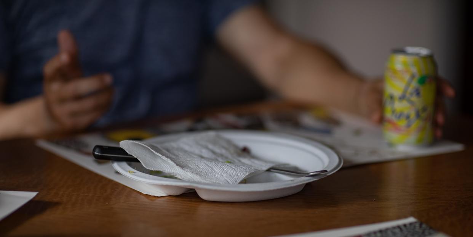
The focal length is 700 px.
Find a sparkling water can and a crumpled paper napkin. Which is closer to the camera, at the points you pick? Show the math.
Sparkling water can: at (409, 97), depth: about 80.8 cm
Crumpled paper napkin: at (199, 158), depth: about 70.0 cm
Compare the depths: 70.0 < 80.8
Closer to the camera: crumpled paper napkin
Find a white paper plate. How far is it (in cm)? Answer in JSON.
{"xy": [254, 183], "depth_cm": 64.7}
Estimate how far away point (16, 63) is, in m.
1.099
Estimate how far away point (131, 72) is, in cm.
117.3
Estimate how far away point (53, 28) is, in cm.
108.3
